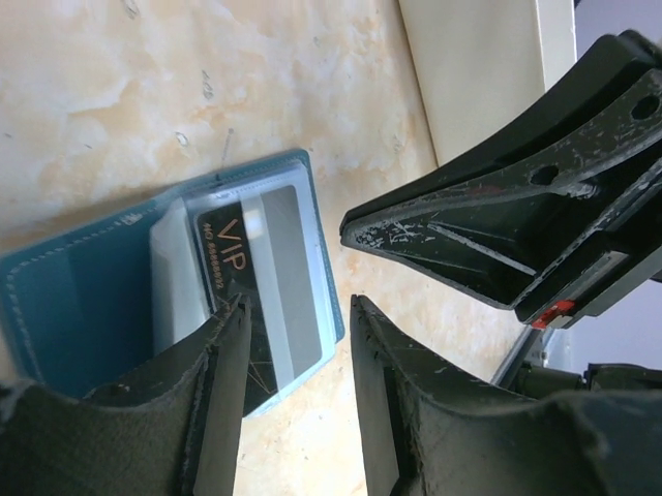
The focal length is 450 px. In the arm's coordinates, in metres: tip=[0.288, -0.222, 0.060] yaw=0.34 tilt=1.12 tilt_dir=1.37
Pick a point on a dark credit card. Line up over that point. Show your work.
Dark credit card: pixel (226, 255)
Going straight down, the gripper lands at: (208, 296)
Error right in the picture ≈ -0.006 m (measured in the arm's xy plane; from this camera angle, the point appears right of the landing spot)
Error up in the picture ≈ 0.017 m
Picture right, in the arm's axes = (cos(yaw), sin(yaw)) = (cos(0.34), sin(0.34)) = (0.943, 0.333)
Picture up, in the arm's axes = (-sin(yaw), cos(yaw)) = (-0.333, 0.943)
Move = error right · picture right + error up · picture up = -0.006 · (0.943, 0.333) + 0.017 · (-0.333, 0.943) = (-0.011, 0.014) m
Target = tip + move = (0.288, -0.222) + (-0.011, 0.014) = (0.277, -0.208) m
Distance to move = √((-0.011)² + 0.014²) = 0.018 m
Lined up before moving (within 0.02 m)? 0.018 < 0.02, so yes
